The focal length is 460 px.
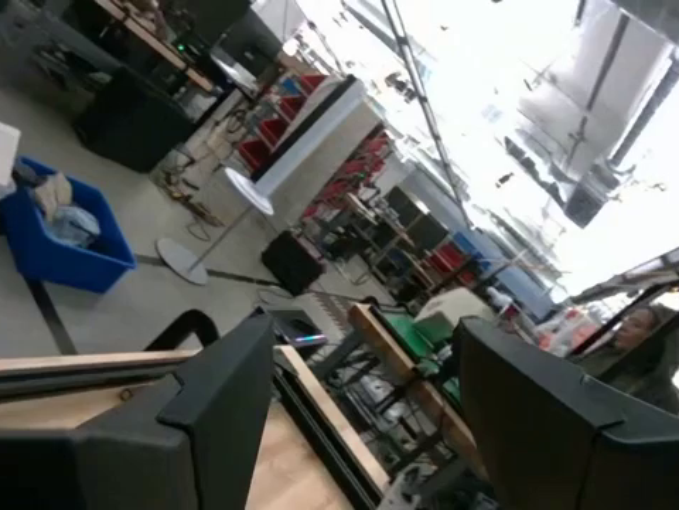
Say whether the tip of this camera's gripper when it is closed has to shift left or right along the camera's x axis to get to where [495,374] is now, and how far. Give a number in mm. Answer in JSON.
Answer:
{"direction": "right", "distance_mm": 22}

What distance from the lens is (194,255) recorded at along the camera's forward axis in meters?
3.026

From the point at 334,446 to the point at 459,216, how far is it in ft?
14.415

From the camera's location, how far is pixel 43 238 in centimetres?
168.3

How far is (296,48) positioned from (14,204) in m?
3.557

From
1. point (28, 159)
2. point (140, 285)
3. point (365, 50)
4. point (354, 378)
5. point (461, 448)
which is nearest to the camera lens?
point (461, 448)

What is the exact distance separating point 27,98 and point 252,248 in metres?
1.971

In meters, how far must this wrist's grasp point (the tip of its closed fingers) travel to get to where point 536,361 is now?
0.040

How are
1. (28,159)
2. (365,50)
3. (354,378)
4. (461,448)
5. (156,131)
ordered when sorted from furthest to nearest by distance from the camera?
(365,50)
(156,131)
(354,378)
(28,159)
(461,448)

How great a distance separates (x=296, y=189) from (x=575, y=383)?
3.920 m

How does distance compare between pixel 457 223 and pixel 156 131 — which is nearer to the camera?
pixel 156 131

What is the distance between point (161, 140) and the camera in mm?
3431

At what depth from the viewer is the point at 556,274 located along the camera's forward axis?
4495 millimetres

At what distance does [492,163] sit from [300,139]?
2.551 meters

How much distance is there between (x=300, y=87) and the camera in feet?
14.729

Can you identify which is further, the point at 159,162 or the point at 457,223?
the point at 457,223

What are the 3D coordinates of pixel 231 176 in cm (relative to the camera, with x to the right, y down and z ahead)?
(-62.7, -45.3, 263.5)

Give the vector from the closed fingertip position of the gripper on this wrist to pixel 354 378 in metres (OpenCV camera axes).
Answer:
(0.082, 0.748, 2.734)

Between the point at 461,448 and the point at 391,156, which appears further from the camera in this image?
the point at 391,156

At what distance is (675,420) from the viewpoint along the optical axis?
63 mm

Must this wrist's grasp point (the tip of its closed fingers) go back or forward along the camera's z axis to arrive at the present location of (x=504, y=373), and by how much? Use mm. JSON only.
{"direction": "back", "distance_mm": 28}

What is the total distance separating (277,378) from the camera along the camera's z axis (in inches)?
29.23

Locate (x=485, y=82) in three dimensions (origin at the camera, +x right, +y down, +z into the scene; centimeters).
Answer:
(143.3, -168.8, 453.6)

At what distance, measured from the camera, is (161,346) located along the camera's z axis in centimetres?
64.6

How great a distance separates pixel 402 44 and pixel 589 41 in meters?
1.762

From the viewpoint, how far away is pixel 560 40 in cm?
338.3

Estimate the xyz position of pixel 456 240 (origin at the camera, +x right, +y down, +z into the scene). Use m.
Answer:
(1.215, -0.155, 4.834)
